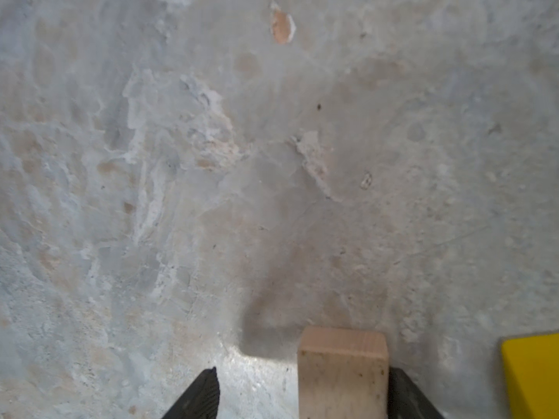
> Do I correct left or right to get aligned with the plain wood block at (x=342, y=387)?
right
